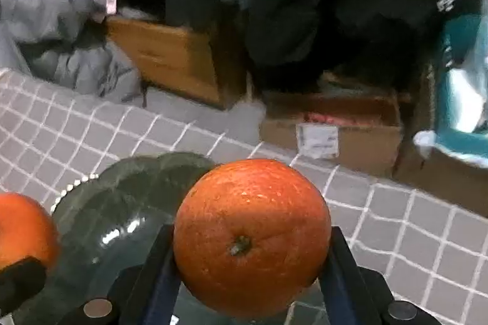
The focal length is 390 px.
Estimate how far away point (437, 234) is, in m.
0.300
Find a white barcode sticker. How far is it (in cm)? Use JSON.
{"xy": [316, 138], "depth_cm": 70.4}
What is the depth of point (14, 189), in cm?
40.4
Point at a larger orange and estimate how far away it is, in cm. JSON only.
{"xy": [253, 228], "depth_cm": 8.8}
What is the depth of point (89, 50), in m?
0.874
